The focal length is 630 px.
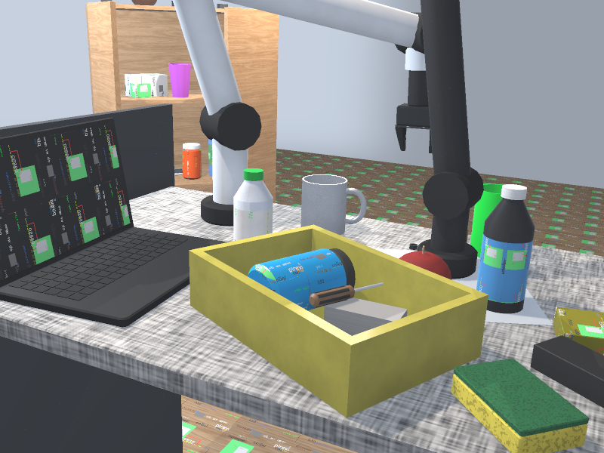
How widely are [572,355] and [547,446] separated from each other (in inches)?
5.71

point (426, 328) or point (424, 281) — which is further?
point (424, 281)

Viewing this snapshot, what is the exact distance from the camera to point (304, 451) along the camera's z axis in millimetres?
1736

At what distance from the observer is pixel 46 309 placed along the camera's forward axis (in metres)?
0.782

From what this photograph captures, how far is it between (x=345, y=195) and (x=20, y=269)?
1.731 ft

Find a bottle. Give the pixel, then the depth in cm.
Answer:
(506, 252), 79.3 cm

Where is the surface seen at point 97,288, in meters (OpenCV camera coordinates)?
(-0.265, 0.081, 0.822)

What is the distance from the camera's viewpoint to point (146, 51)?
228.7cm

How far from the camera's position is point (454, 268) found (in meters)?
0.918

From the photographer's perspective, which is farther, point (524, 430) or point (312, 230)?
point (312, 230)

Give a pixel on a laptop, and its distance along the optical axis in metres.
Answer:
(81, 229), 0.959 metres

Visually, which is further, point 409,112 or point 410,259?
point 409,112

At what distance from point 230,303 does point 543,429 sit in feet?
1.161

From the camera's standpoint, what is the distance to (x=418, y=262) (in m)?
0.793

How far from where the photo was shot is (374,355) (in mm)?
589

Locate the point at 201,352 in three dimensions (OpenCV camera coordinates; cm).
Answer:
(-11.0, 13.9, 69.6)

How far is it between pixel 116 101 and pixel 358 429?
4.534 feet

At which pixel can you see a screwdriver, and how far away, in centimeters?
(336, 294), 71.8 centimeters

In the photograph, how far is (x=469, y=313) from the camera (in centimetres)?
67.0

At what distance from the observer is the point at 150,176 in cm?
133.2

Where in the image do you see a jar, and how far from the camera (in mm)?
[305, 274], 758 mm
